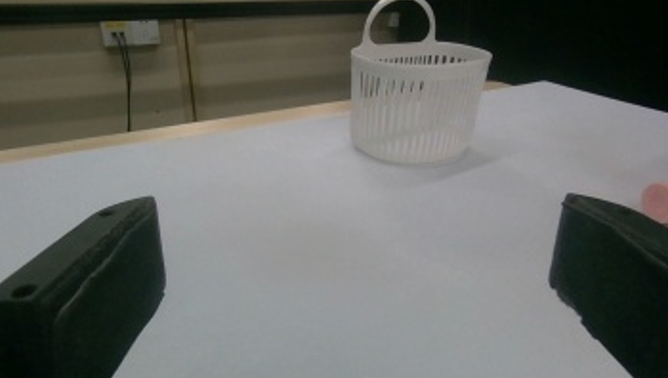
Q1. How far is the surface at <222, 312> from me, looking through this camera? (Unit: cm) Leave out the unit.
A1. 22.4

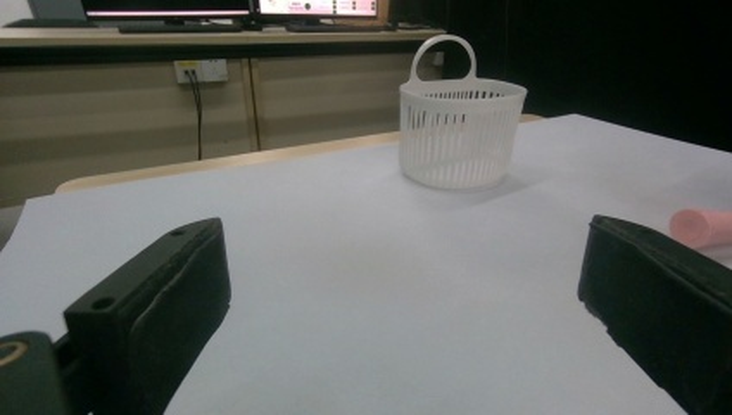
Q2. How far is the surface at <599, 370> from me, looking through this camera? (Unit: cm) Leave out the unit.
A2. 20.0

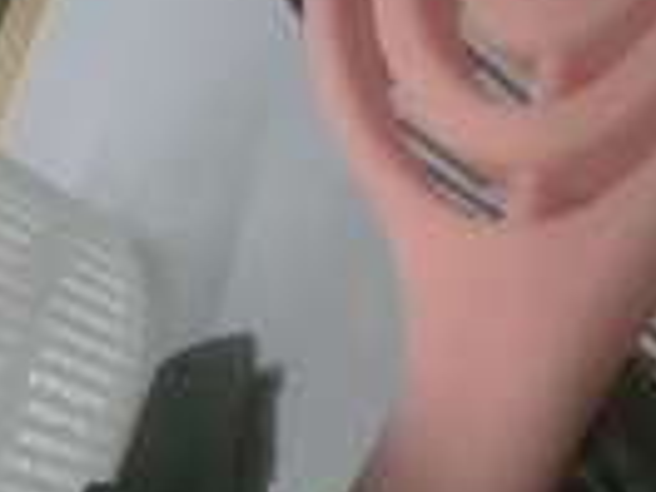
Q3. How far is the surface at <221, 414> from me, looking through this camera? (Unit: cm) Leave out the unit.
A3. 9.1

